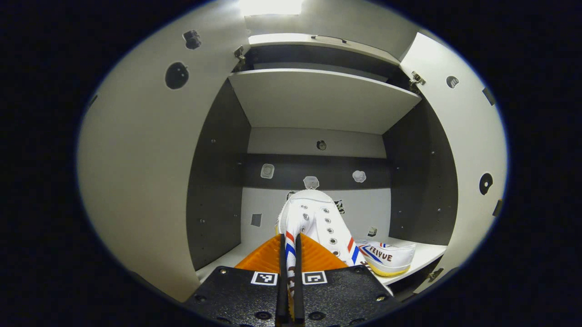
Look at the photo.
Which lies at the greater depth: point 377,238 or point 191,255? point 377,238
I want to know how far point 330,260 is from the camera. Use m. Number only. 0.078
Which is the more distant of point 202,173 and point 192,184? point 202,173
